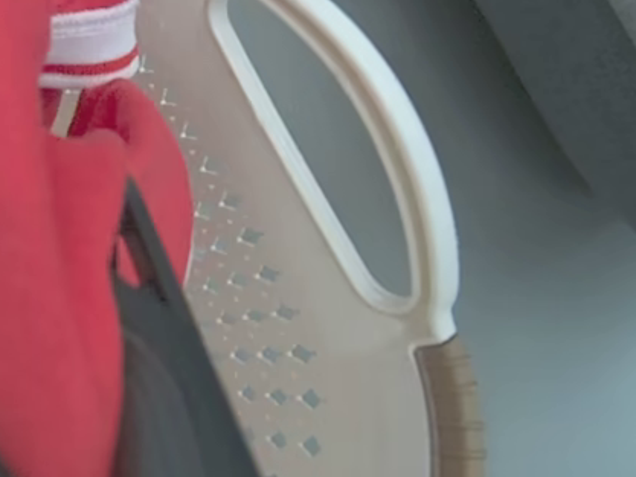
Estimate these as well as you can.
Input: Compute the depth of point column 325, row 364 in camera coordinates. A rough figure will do.
Output: approx. 0.22m
Input: Which sits in front relative to the camera, point column 433, row 474 or point column 490, row 220?
Output: point column 433, row 474
Input: How far away does point column 392, row 11 sit from the point where this was shot? A rough figure will do.
Output: approx. 0.44m
Input: Which is closer: point column 581, row 346, point column 310, row 139?
Output: point column 310, row 139
Input: what is distance between point column 392, row 11 and point column 325, row 364
A rough figure will do.
Output: approx. 0.28m
Input: In the actual world, point column 365, row 201 is how far from point column 310, row 139? A rough figure will do.
Output: approx. 0.04m
Input: How far is point column 365, row 201 from me, looking through this camera? A rough figure will do.
Output: approx. 0.41m
Input: Give the 3D distance separating point column 490, row 220 and point column 581, row 346. A rough figure will do.
Output: approx. 0.09m
